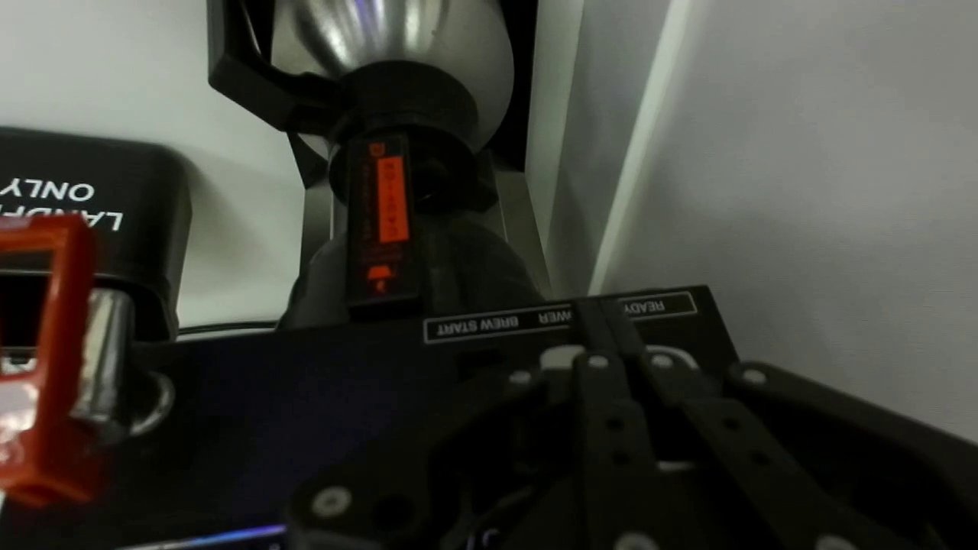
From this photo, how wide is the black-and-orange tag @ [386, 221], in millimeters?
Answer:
22 millimeters
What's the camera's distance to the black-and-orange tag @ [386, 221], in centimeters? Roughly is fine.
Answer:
20 centimeters
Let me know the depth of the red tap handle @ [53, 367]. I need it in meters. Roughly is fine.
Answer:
0.12 meters
